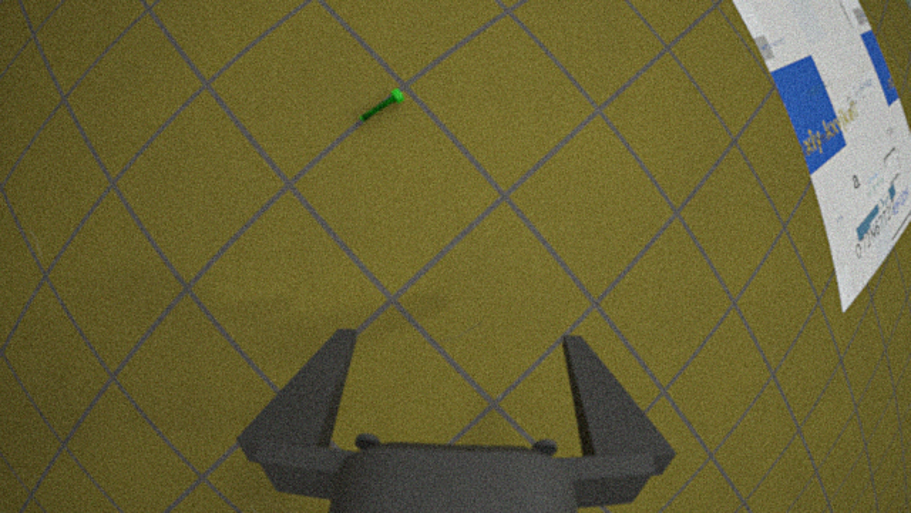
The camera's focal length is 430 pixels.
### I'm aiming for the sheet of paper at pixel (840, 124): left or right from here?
right

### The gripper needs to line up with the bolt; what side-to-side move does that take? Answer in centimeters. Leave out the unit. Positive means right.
-3.0

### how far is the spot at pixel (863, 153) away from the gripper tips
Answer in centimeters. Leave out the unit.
31.8

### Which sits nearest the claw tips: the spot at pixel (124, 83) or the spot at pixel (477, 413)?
spot at pixel (477, 413)

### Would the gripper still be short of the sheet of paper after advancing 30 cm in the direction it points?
no

